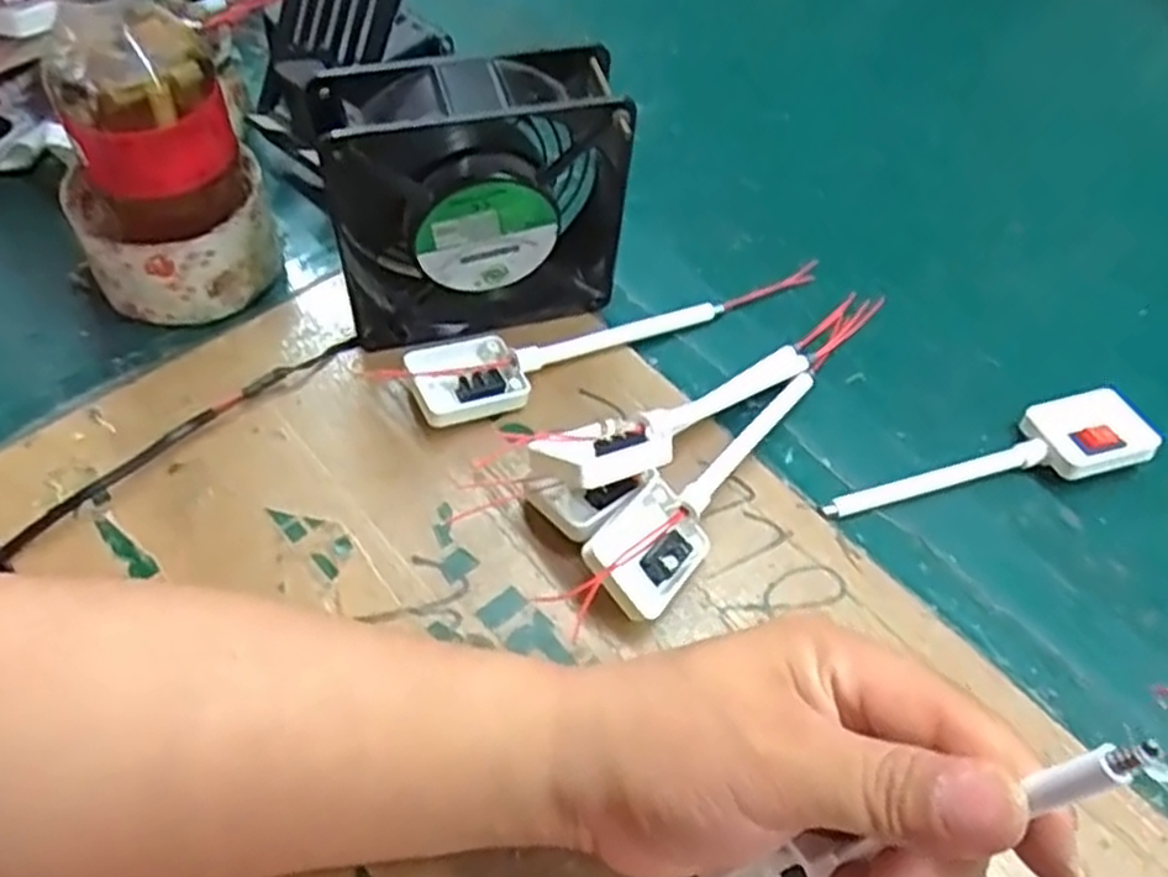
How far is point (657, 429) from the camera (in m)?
0.390
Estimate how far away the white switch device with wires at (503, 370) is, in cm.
42.3
